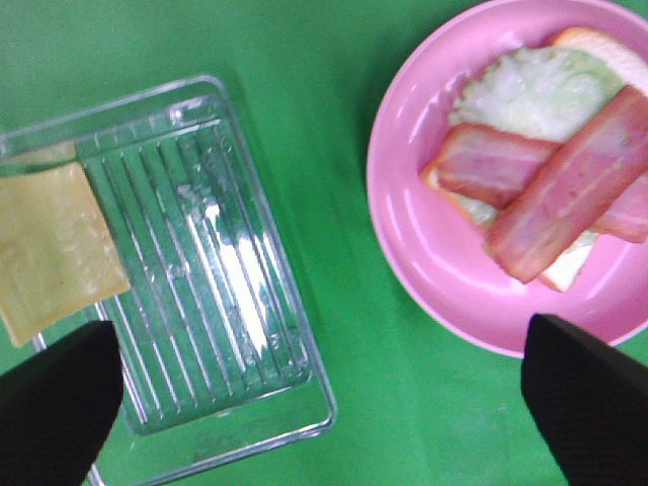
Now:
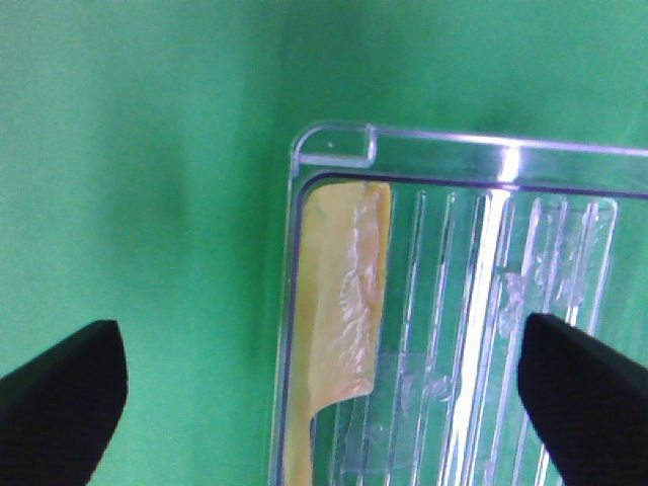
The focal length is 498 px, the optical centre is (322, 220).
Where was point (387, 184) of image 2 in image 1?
[77, 162]
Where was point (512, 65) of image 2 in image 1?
[120, 68]
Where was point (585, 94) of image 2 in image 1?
[173, 66]
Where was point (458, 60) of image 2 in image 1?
[86, 78]
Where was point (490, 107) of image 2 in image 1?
[120, 96]
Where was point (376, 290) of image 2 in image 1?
[102, 225]
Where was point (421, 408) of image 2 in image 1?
[172, 287]
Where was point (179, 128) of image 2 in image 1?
out of view
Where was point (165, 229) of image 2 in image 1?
out of view
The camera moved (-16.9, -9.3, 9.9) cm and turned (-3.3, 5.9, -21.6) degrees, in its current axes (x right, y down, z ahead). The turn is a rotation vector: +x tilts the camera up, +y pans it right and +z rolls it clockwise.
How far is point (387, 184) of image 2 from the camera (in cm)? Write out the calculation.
In image 1: (77, 162)
Lens distortion: small
With the camera's turn undone = (77, 162) rotated by (3.3, -5.9, 21.6) degrees = (55, 27)
Parallax in x = 55 - 387 = -332 px
Pixels from centre = 55 - 322 = -267 px
Depth = (focal length × move right - pixels from centre × move ahead) / parallax = (498 × (-16.9) - (-267) × 9.9) / (-332) = (-8416.2 - (-2643.3)) / (-332) = -5772.9 / (-332) = 17.4 cm
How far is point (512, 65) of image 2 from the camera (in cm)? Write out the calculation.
In image 1: (120, 68)
Lens distortion: small
With the camera's turn undone = (120, 68) rotated by (3.3, -5.9, 21.6) degrees = (135, -49)
Parallax in x = 135 - 512 = -377 px
Pixels from centre = 135 - 322 = -187 px
Depth = (focal length × move right - pixels from centre × move ahead) / parallax = (498 × (-16.9) - (-187) × 9.9) / (-377) = (-8416.2 - (-1851.3)) / (-377) = -6564.9 / (-377) = 17.4 cm
